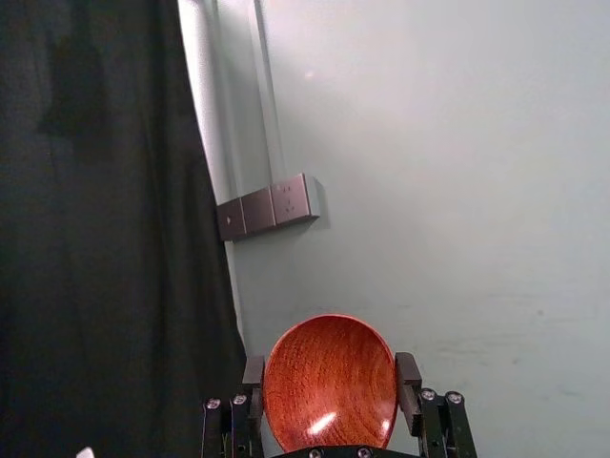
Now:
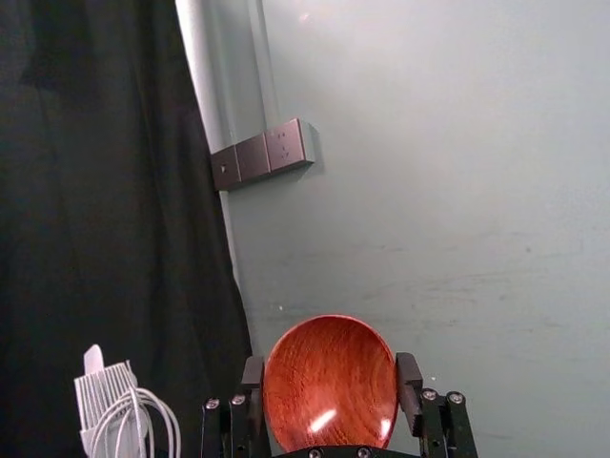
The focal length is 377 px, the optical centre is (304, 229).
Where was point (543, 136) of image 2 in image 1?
[549, 198]
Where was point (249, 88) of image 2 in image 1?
[256, 141]
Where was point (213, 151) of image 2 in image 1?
[219, 202]
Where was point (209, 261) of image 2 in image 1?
[212, 313]
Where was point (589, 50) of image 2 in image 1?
[589, 116]
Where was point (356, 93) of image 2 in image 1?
[361, 150]
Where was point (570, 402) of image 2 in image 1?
out of view
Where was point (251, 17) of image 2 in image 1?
[258, 75]
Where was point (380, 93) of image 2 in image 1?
[385, 150]
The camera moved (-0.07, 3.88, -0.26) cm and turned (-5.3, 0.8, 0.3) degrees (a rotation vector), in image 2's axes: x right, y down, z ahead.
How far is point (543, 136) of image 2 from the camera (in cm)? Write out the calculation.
In image 1: (549, 198)
Lens distortion: small
With the camera's turn undone = (549, 198) rotated by (5.3, -0.8, -0.3) degrees = (544, 162)
Disparity in y = 162 - 136 = 26 px
Pixels from centre = 162 - 229 = -67 px
Depth = (focal length · move down - pixels from centre · move ahead) / disparity = (377 · 3.88 - (-67) · (-0.26)) / 26 = (1462.76 - 17.42) / 26 = 1445.34 / 26 = 55.6 cm
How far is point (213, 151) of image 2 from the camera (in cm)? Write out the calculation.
In image 1: (219, 202)
Lens distortion: small
With the camera's turn undone = (219, 202) rotated by (5.3, -0.8, -0.3) degrees = (212, 167)
Disparity in y = 167 - 151 = 16 px
Pixels from centre = 167 - 229 = -62 px
Depth = (focal length · move down - pixels from centre · move ahead) / disparity = (377 · 3.88 - (-62) · (-0.26)) / 16 = (1462.76 - 16.12) / 16 = 1446.64 / 16 = 90.4 cm
